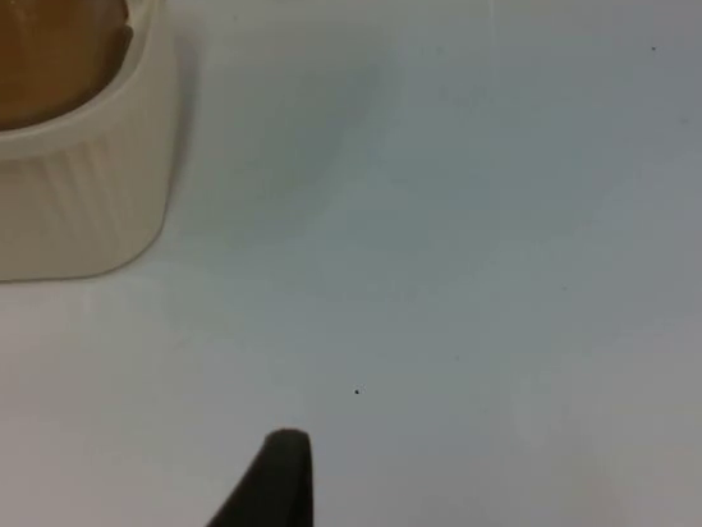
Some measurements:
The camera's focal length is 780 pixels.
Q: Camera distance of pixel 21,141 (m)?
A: The depth is 0.402 m.
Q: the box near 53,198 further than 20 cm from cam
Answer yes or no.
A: Yes
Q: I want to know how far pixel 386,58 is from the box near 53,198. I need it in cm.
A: ~31.9 cm
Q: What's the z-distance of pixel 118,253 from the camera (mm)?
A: Its depth is about 501 mm.
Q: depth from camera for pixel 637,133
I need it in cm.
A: I'd say 58.4 cm.
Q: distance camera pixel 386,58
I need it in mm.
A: 657 mm.
